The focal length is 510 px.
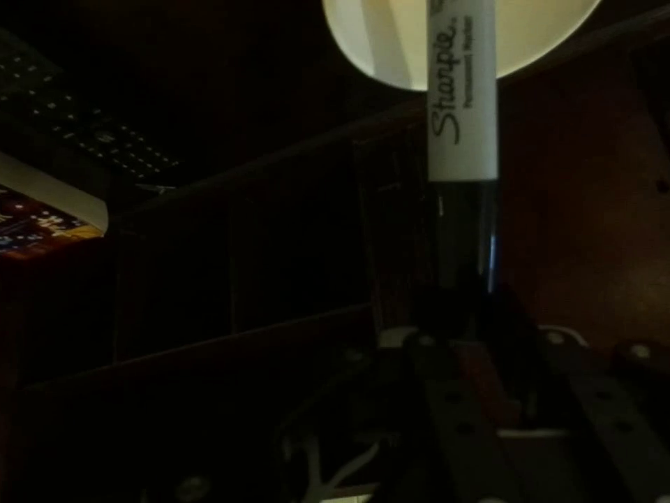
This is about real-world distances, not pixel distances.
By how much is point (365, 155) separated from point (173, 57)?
0.15 m

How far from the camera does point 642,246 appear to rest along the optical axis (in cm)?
30.0

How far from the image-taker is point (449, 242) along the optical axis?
0.15 meters

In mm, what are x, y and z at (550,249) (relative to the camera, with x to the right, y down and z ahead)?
(139, -1, 321)

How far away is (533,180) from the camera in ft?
1.09

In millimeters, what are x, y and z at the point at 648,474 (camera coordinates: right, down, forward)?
(48, 34, 74)

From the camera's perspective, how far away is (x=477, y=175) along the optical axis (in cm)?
14.3

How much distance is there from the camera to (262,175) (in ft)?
1.39

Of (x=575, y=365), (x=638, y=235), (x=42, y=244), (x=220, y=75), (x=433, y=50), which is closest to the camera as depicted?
(x=575, y=365)

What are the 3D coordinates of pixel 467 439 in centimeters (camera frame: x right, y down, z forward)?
(2.2, 3.1, 8.3)

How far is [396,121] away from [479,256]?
0.827ft

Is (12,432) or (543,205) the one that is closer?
(543,205)

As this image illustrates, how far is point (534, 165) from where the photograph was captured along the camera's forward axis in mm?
334

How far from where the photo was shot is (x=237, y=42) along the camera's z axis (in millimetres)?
307

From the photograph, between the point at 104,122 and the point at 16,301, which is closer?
the point at 104,122

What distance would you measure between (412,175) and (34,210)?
11.77 inches

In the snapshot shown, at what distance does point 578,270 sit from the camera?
0.31m

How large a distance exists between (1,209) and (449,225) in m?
0.40

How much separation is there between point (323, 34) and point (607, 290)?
9.12 inches

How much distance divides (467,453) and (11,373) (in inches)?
21.49

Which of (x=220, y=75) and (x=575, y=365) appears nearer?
(x=575, y=365)

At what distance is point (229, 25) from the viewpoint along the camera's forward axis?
0.969 feet

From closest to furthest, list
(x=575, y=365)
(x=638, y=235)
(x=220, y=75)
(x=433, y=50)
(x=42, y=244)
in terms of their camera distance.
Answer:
1. (x=575, y=365)
2. (x=433, y=50)
3. (x=638, y=235)
4. (x=220, y=75)
5. (x=42, y=244)
